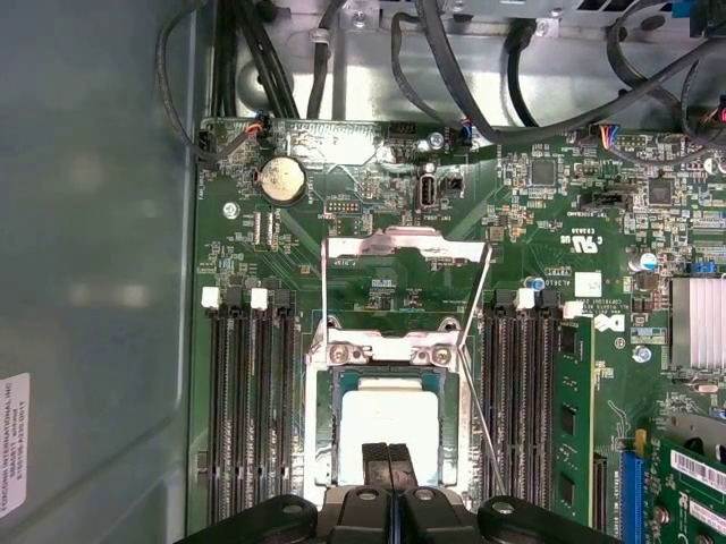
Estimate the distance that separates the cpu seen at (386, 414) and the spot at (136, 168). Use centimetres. Approx. 13.9 cm.
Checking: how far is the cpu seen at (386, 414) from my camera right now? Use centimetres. Approx. 19.8 cm.
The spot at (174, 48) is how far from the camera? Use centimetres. Approx. 18.2 cm.
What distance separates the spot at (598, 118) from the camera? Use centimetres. Approx. 20.5 cm.
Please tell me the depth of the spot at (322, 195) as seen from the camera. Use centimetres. Approx. 20.9 cm.
